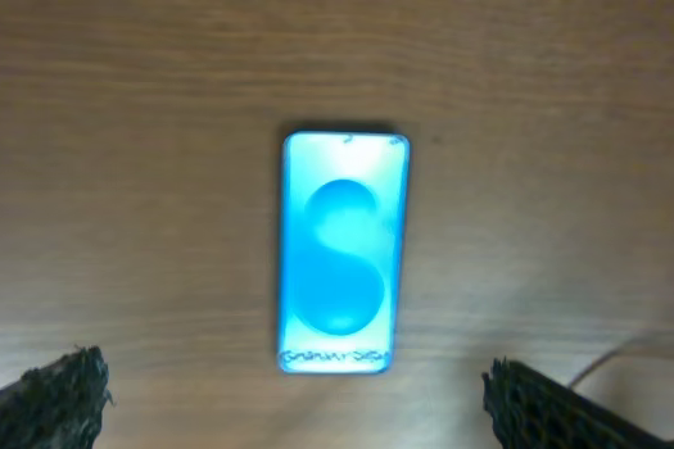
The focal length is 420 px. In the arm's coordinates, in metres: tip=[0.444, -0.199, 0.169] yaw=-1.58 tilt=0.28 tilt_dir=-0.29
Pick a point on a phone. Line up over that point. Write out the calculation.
Phone: at (345, 168)
Going straight down, the gripper lands at: (282, 237)
Error right in the picture ≈ 0.038 m
Error up in the picture ≈ 0.042 m
Picture right, in the arm's axes = (cos(yaw), sin(yaw)) = (cos(-1.58), sin(-1.58)) = (-0.009, -1.000)
Picture up, in the arm's axes = (-sin(yaw), cos(yaw)) = (1.000, -0.009)
Move = error right × picture right + error up × picture up = 0.038 × (-0.009, -1.000) + 0.042 × (1.000, -0.009) = (0.042, -0.038) m
Goal = tip + move = (0.444, -0.199) + (0.042, -0.038) = (0.486, -0.237) m
Length of the move = √(0.042² + (-0.038)²) = 0.057 m
Lined up before the move (within 0.02 m)? 0.057 ≥ 0.02, so no
